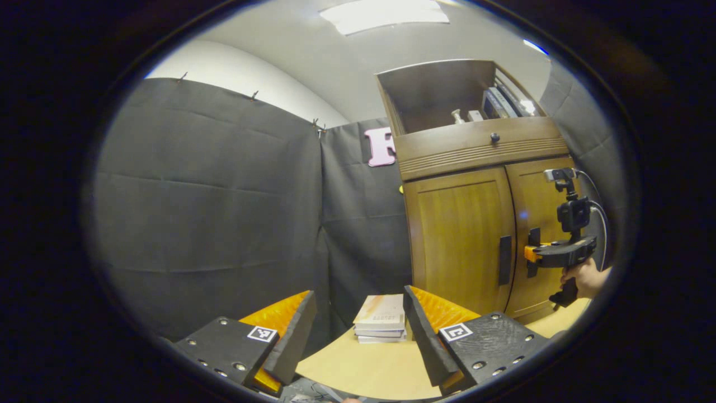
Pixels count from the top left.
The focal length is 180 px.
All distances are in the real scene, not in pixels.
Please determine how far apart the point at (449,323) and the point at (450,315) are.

0.3 inches

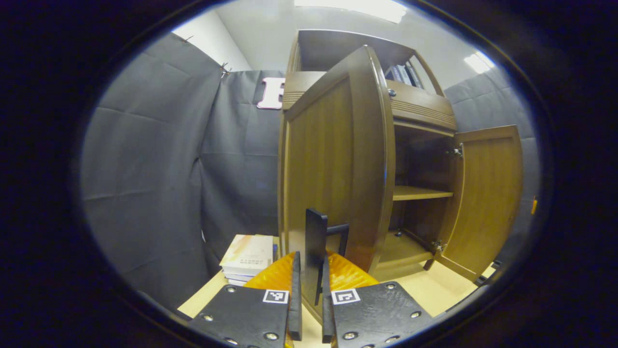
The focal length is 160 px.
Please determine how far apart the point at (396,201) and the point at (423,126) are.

20.4 inches

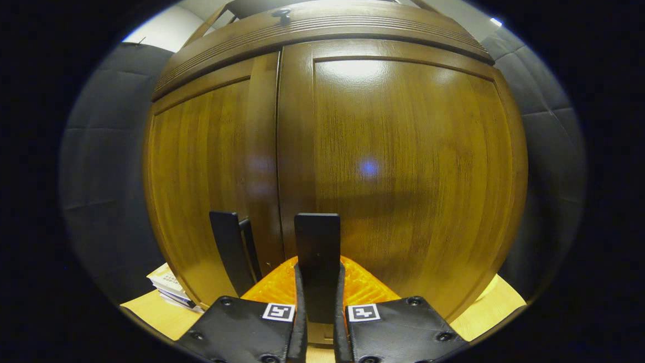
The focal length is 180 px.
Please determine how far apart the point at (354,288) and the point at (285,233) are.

2.9 inches

